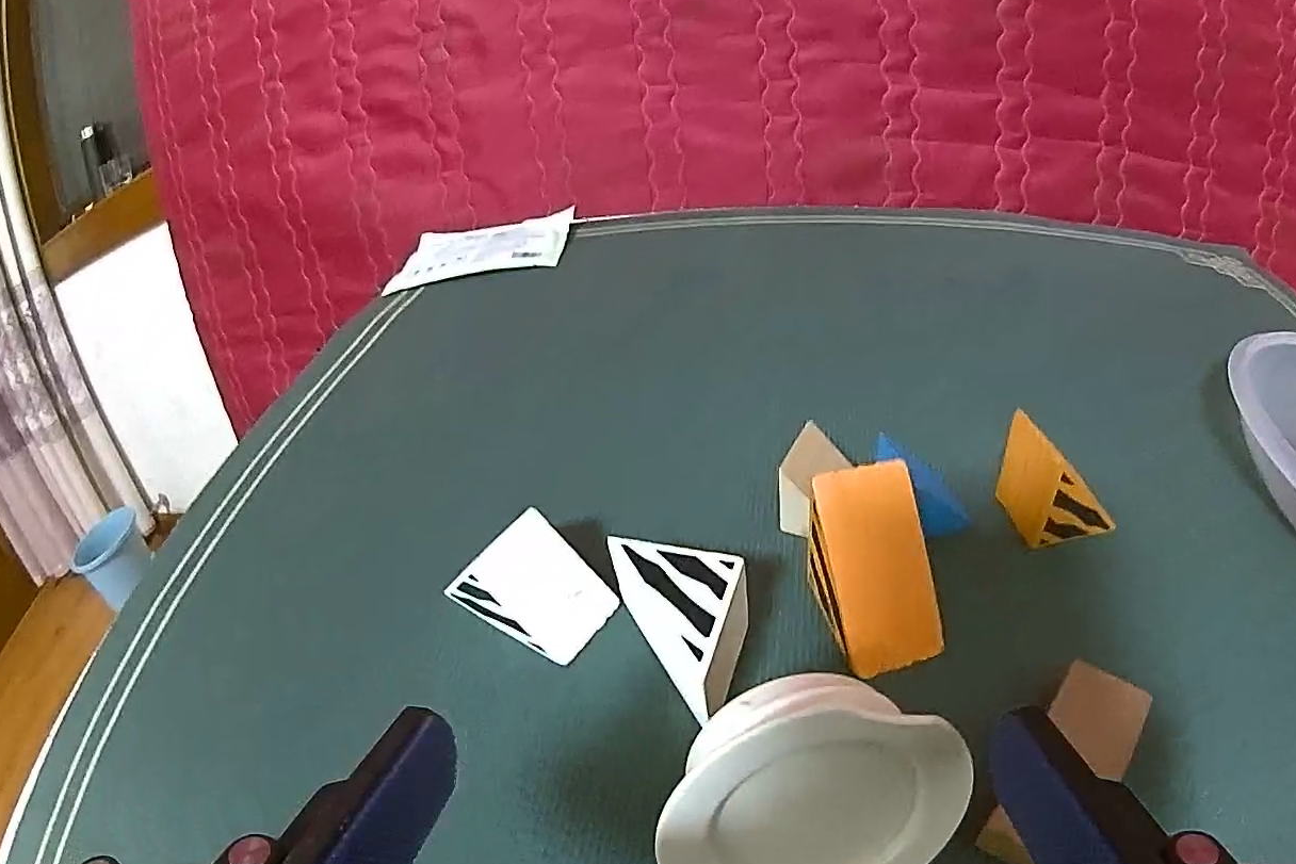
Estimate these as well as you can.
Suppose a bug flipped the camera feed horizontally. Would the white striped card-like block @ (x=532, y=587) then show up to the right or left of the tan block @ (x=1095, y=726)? Right.
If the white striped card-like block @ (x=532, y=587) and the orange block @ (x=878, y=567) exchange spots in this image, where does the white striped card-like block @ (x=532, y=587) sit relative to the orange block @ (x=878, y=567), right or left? Right.
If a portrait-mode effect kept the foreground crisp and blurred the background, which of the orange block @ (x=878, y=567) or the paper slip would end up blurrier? The paper slip.
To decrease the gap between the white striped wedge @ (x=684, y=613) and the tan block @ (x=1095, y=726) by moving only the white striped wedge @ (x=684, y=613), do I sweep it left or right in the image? Right.
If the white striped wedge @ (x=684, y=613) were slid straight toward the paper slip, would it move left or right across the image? Left.
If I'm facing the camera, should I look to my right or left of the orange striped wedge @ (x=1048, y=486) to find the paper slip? Right.
